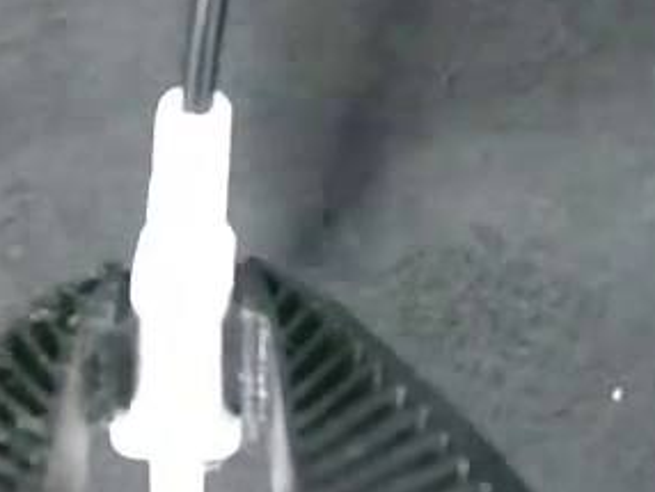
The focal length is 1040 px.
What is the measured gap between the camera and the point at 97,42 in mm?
132

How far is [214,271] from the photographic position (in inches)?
4.79

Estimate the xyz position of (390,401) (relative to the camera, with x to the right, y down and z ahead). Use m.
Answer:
(0.006, 0.015, 0.104)

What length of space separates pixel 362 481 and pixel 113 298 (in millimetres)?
37

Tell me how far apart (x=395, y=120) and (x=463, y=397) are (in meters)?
0.049

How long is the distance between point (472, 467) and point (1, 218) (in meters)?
0.081

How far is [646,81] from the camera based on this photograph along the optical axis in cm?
13.8

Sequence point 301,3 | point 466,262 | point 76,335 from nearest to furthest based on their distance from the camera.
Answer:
point 76,335
point 301,3
point 466,262

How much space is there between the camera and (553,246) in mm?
151

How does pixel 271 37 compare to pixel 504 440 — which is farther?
pixel 504 440

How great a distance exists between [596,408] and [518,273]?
0.028 meters

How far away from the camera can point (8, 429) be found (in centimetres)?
9.7

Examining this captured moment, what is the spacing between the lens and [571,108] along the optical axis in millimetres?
140

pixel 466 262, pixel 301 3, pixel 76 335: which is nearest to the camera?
pixel 76 335

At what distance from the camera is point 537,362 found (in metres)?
0.161

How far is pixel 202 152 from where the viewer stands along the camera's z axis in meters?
0.119

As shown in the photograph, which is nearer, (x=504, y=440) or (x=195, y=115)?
(x=195, y=115)

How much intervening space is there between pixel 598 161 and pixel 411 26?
1.28 inches

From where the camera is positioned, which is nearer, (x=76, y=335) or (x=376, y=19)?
(x=76, y=335)

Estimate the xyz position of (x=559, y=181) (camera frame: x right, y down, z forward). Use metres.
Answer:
(0.032, -0.009, 0.145)

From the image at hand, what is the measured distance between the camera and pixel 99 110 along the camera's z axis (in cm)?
13.8

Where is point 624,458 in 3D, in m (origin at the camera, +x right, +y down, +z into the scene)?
(0.046, 0.033, 0.172)

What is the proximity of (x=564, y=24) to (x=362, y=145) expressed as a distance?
3.0 cm
